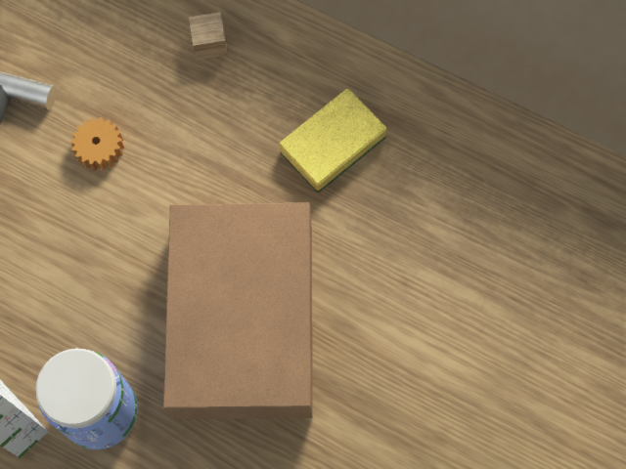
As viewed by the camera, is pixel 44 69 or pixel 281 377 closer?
pixel 281 377

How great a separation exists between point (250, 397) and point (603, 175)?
17.26 inches

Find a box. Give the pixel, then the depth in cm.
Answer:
(239, 312), 126.0 cm

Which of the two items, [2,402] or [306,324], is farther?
[306,324]

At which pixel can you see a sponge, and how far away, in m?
(333,140), 1.353 m

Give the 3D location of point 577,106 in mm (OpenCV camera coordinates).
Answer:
(322, -155, 1583)

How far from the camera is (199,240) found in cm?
128.5

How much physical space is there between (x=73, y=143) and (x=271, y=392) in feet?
1.151

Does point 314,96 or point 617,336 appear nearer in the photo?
point 617,336

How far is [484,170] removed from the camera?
53.64 inches

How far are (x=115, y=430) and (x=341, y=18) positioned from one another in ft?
2.288

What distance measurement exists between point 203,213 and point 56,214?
0.175 m

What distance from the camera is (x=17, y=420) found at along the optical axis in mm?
1197

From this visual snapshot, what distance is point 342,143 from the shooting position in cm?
135.1

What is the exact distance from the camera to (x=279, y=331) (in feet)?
4.110

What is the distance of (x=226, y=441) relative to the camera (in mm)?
1281

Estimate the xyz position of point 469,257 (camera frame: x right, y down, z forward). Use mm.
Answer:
(161, 24, 1333)

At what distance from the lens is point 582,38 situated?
1436 millimetres

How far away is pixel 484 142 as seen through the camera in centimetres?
137.3
